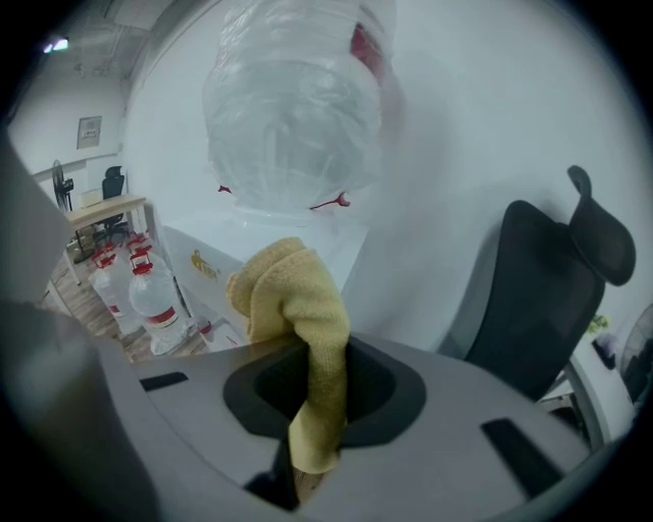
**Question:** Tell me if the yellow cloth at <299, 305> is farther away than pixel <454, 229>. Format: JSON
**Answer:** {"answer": false}

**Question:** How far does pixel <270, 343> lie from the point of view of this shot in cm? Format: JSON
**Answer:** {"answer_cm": 8.4}

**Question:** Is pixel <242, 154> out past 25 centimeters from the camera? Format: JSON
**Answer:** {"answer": false}

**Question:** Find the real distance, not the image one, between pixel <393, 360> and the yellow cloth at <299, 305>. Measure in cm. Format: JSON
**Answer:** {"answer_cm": 5.9}

